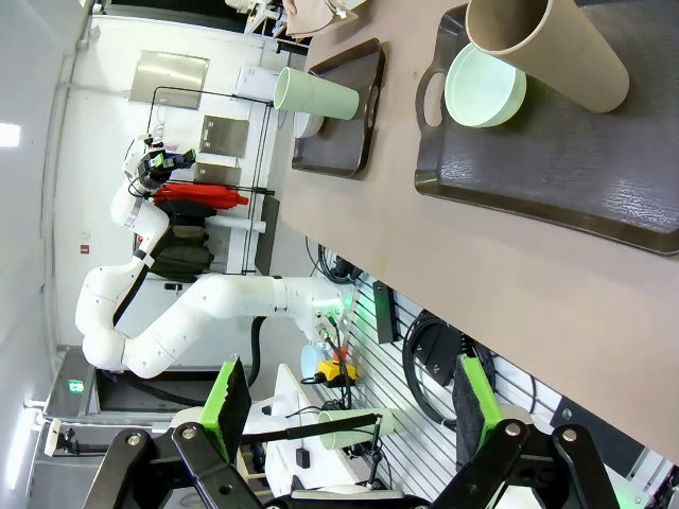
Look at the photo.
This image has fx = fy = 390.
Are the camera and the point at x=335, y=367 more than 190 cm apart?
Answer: No
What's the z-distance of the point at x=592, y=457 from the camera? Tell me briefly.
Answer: Depth: 7.8 cm.
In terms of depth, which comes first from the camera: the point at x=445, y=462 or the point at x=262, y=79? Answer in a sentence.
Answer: The point at x=445, y=462 sits closer.
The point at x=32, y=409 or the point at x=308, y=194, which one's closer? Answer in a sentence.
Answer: The point at x=308, y=194 is nearer the lens.
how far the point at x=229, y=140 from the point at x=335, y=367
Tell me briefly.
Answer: About 362.0 cm, straight-line.
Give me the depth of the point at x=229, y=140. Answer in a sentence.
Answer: It's roughly 395.9 cm from the lens.
